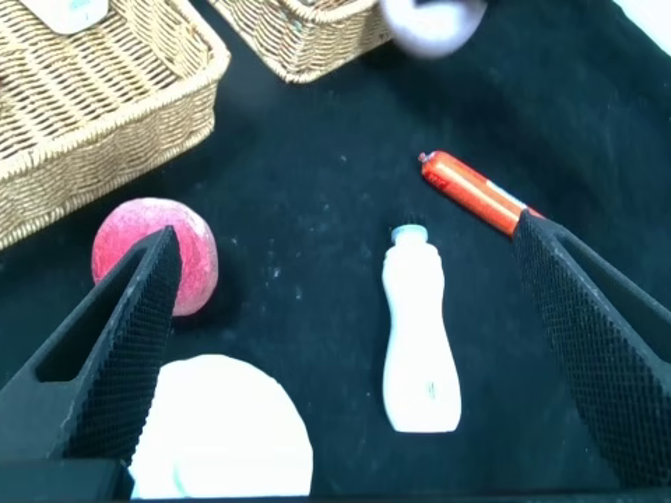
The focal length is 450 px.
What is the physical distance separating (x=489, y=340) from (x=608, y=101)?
36.2cm

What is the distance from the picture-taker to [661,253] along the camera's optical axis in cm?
45.1

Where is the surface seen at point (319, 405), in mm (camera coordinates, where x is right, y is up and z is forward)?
(-10, -95, 277)

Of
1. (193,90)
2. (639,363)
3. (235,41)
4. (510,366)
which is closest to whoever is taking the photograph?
(639,363)

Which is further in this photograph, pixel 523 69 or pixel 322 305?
pixel 523 69

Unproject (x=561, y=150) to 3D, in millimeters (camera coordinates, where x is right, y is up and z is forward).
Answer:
(227, 102, 467)

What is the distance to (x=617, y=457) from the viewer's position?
8.8cm

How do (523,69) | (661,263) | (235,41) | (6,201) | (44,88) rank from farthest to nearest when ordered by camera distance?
(523,69), (661,263), (235,41), (44,88), (6,201)

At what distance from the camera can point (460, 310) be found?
34.4 cm

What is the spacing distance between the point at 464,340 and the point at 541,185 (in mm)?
190

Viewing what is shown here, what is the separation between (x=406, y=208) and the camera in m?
0.366

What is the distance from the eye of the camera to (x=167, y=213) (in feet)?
0.742

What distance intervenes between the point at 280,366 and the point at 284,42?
0.819 feet

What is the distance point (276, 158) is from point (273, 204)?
0.041 metres

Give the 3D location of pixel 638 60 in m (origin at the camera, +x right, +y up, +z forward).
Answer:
(0.388, 0.245, 0.597)

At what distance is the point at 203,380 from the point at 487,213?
26.0 cm

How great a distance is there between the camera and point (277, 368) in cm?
27.7

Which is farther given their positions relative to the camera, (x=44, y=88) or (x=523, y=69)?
(x=523, y=69)

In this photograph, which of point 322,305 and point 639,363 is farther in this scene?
point 322,305

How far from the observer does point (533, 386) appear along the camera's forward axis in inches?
13.33

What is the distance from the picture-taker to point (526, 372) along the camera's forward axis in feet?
1.120

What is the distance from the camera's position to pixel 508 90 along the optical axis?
1.576 ft
